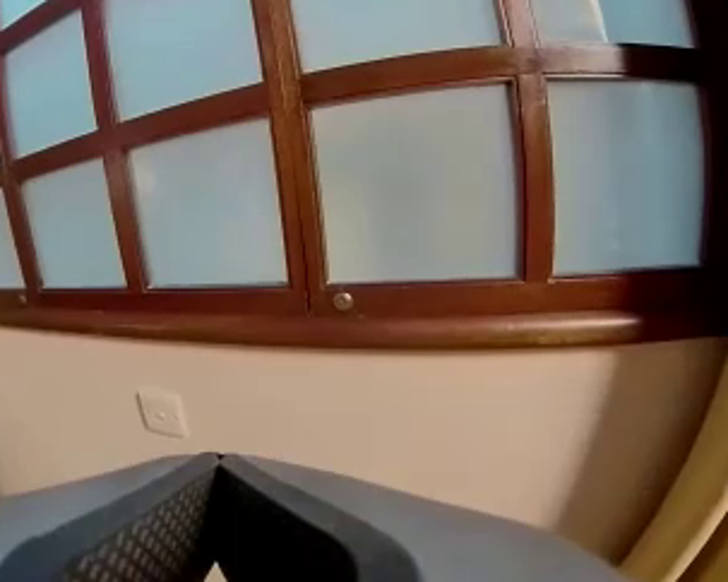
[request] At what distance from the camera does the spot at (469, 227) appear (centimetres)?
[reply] About 44.5 cm.
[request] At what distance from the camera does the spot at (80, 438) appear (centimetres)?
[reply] 61.1 cm, roughly.
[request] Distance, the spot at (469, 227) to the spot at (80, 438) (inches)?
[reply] ~33.7 in
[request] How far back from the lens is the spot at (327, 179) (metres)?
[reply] About 0.431 m from the camera.
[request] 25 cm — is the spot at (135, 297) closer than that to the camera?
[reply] no
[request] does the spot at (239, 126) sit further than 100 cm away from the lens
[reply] no
